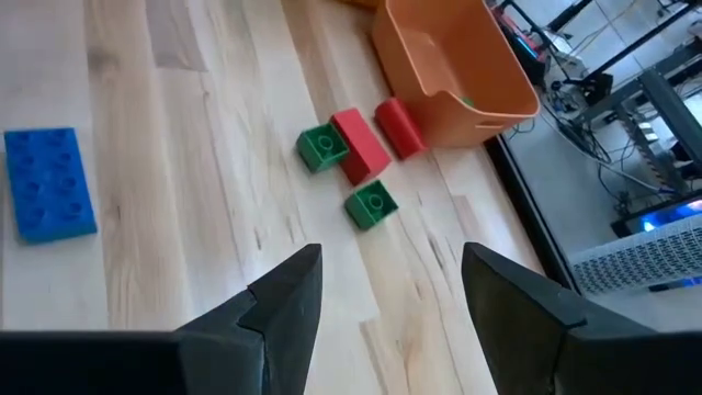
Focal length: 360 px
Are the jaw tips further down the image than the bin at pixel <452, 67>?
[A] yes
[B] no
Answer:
[A]
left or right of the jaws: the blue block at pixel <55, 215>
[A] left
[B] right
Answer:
[A]
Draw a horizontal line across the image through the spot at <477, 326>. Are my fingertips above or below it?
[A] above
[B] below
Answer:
[A]
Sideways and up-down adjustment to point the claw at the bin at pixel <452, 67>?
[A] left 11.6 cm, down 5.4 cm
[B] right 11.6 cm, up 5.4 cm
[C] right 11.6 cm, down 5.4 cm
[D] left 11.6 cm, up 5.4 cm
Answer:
[B]
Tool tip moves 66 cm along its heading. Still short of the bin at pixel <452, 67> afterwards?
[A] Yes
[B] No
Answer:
[B]
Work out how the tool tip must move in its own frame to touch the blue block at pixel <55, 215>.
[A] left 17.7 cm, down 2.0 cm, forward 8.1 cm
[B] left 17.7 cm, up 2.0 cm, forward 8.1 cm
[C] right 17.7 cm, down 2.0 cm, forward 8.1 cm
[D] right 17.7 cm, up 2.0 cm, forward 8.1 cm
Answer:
[A]
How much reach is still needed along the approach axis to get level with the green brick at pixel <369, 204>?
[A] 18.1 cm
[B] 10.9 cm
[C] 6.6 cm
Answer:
[A]
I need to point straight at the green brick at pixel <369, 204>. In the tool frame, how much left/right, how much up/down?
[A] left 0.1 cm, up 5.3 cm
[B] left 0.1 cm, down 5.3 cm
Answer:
[B]
